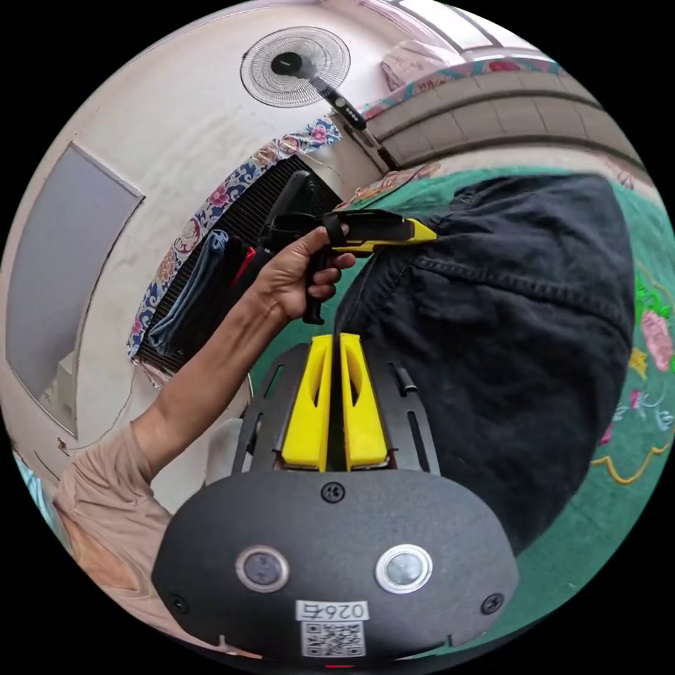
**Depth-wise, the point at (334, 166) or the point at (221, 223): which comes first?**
the point at (221, 223)

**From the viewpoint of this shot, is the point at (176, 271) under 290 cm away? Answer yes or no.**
yes

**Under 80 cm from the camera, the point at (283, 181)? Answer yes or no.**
no

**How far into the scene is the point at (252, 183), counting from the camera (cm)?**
124 cm

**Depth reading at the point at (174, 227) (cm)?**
119 cm

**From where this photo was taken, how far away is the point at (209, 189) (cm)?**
120 cm

